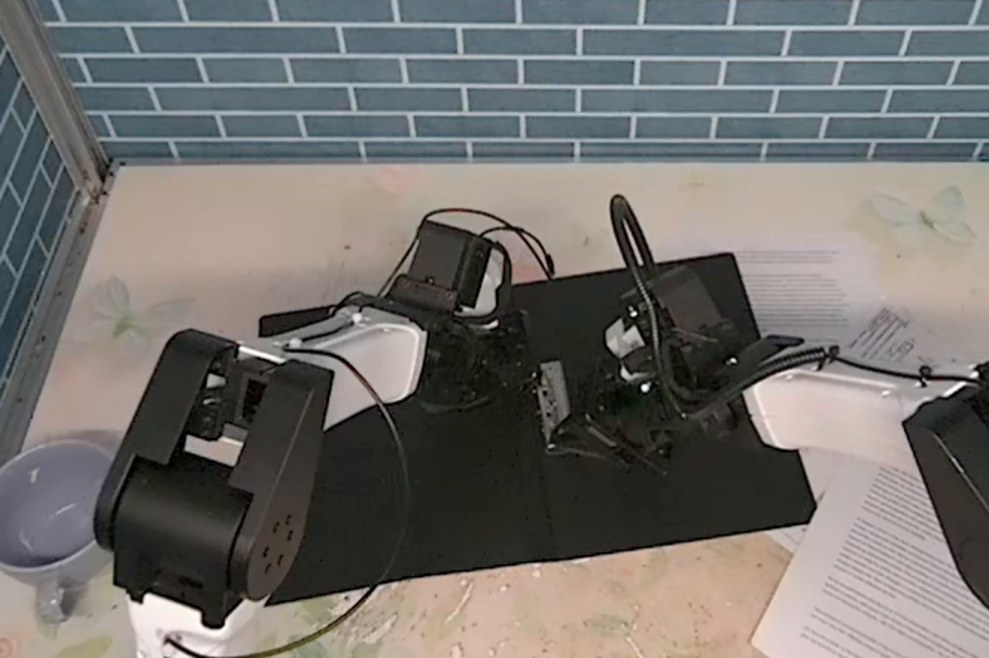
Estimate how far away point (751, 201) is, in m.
1.226
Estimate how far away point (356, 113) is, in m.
1.237
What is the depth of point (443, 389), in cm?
91.9
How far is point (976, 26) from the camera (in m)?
1.138
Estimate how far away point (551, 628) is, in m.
0.902
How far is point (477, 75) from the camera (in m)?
1.188
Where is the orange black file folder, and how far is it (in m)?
(408, 481), 0.575 m
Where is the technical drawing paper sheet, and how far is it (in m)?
(888, 335), 1.091 m
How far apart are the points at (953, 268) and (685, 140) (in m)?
0.327
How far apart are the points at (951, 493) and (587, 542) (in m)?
0.423
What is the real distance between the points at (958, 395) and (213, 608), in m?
0.419
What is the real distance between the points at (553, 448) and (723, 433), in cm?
24.3
